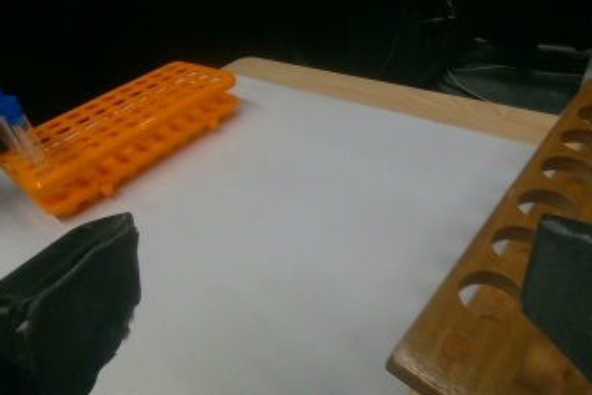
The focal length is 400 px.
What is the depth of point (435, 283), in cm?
25.3
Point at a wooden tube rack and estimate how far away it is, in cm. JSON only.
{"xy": [486, 372], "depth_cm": 12.5}
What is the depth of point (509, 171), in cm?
32.3
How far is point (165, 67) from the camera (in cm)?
50.4
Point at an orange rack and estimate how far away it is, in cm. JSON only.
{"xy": [125, 129], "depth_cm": 38.4}
